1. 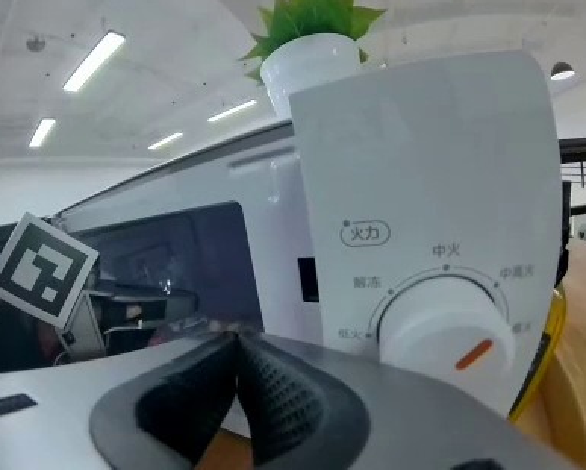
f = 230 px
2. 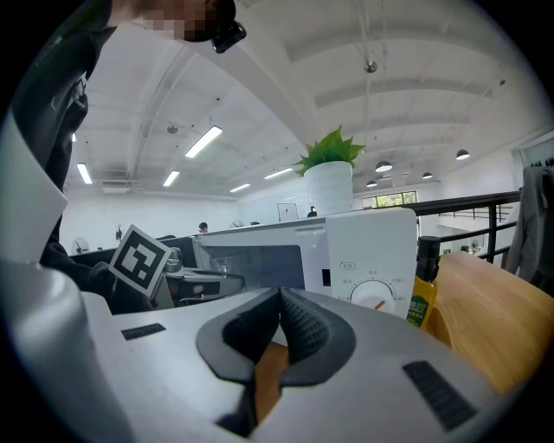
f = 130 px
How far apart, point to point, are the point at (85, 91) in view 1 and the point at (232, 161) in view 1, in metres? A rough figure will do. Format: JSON {"estimate_m": 5.3}
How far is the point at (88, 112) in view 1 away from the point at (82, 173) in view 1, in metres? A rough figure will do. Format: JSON {"estimate_m": 1.8}
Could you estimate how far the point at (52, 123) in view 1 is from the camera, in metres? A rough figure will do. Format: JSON {"estimate_m": 2.2}
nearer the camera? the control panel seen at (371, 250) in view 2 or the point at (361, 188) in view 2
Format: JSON {"estimate": "control panel seen at (371, 250) in view 2"}
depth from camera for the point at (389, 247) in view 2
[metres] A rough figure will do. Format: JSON {"estimate_m": 0.1}
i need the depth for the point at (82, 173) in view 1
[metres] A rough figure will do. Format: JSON {"estimate_m": 4.2}
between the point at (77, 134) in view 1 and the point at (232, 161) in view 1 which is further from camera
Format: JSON {"estimate": "point at (77, 134) in view 1"}
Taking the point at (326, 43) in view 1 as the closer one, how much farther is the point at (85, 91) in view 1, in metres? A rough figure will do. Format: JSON {"estimate_m": 2.5}
